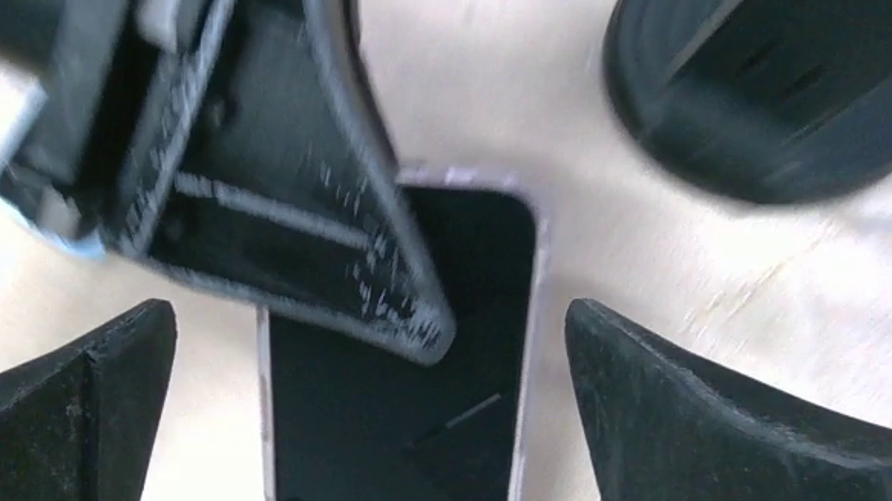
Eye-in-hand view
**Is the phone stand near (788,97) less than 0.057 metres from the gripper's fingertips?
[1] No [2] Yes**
1

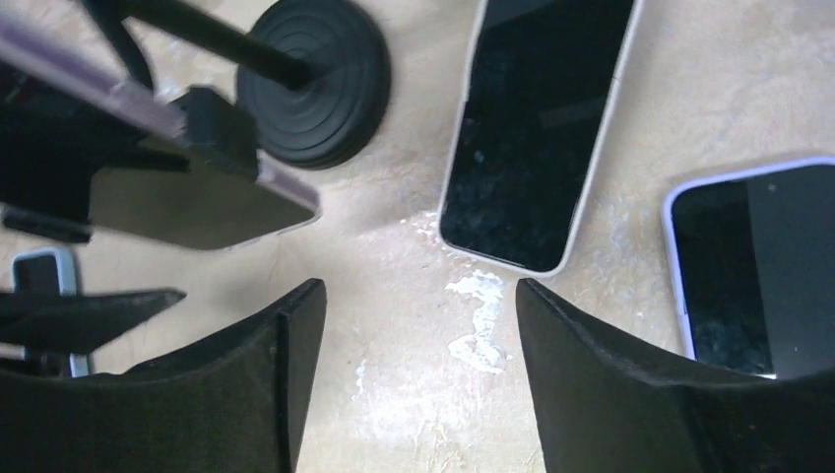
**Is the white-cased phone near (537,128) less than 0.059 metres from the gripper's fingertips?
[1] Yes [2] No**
2

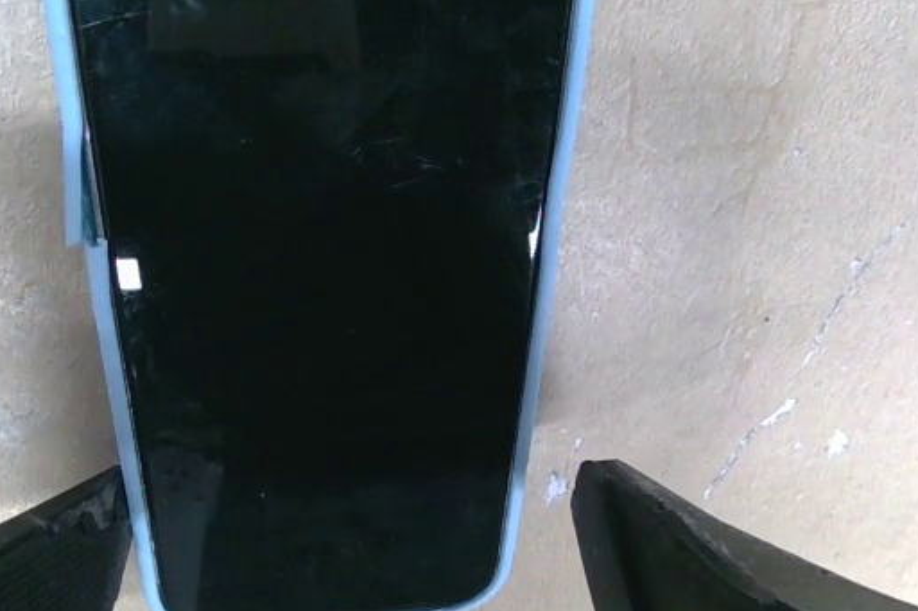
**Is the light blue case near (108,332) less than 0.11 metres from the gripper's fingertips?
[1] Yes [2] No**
1

